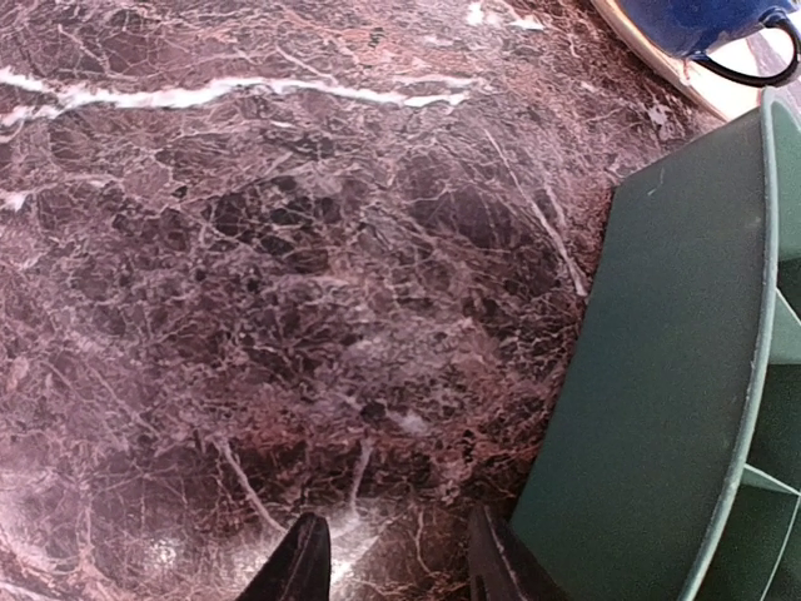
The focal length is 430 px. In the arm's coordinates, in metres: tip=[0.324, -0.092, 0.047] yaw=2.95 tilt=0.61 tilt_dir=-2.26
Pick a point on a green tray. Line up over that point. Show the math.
Green tray: at (660, 495)
Where the gripper would land: (358, 480)
Gap right in the picture ≈ 0.055 m
Gap up in the picture ≈ 0.005 m (as if seen from straight overhead; perspective puts the point's pixel below the landing spot)
Picture right, in the arm's axes = (cos(yaw), sin(yaw)) = (cos(2.95), sin(2.95)) = (-0.982, 0.190)
Picture up, in the arm's axes = (-sin(yaw), cos(yaw)) = (-0.190, -0.982)
Move = gap right × picture right + gap up × picture up = 0.055 × (-0.982, 0.190) + 0.005 × (-0.190, -0.982) = (-0.055, 0.006) m
Goal = tip + move = (0.324, -0.092) + (-0.055, 0.006) = (0.269, -0.086) m
Distance to move = √((-0.055)² + 0.006²) = 0.055 m
Already lined up (within 0.02 m)? 0.055 ≥ 0.02, so no
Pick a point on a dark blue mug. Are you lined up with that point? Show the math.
Dark blue mug: at (688, 28)
Where the gripper would land: (358, 480)
Gap right in the picture ≈ 0.160 m
Gap up in the picture ≈ 0.197 m
Picture right, in the arm's axes = (cos(yaw), sin(yaw)) = (cos(2.95), sin(2.95)) = (-0.982, 0.190)
Picture up, in the arm's axes = (-sin(yaw), cos(yaw)) = (-0.190, -0.982)
Move = gap right × picture right + gap up × picture up = 0.160 × (-0.982, 0.190) + 0.197 × (-0.190, -0.982) = (-0.195, -0.163) m
Goal = tip + move = (0.324, -0.092) + (-0.195, -0.163) = (0.129, -0.255) m
Distance to move = √((-0.195)² + (-0.163)²) = 0.254 m
Lined up (within 0.02 m)? 0.254 ≥ 0.02, so no
